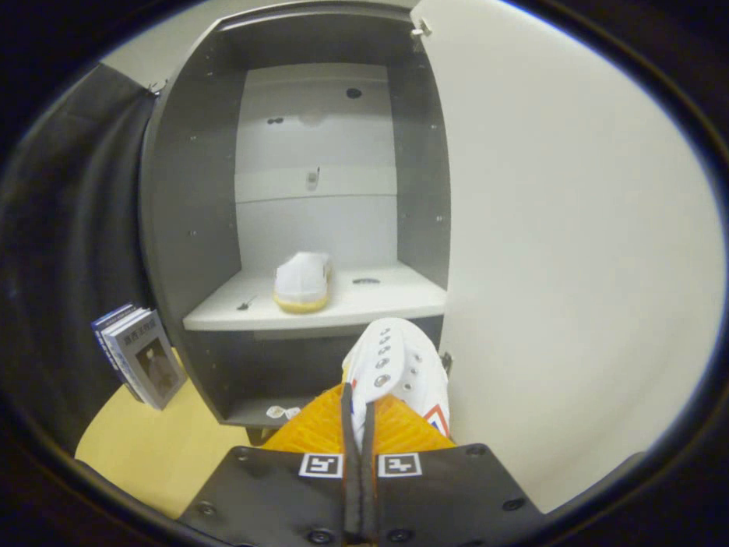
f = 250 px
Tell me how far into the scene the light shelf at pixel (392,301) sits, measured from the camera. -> 0.302 m
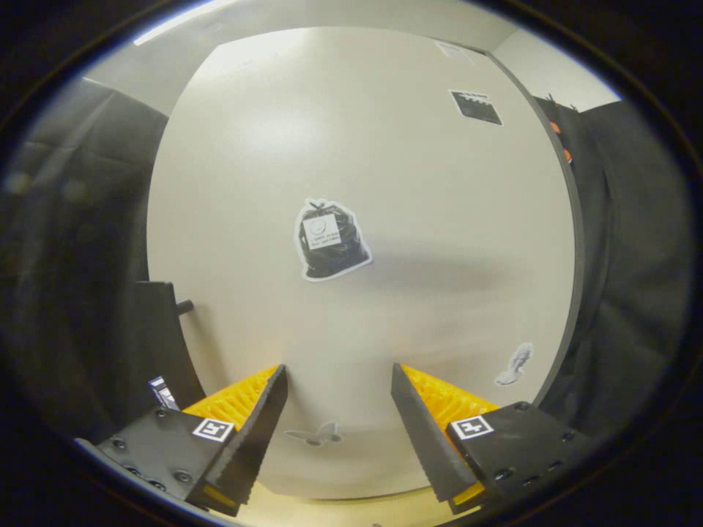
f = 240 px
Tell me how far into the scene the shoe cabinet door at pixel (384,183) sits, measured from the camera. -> 0.140 m
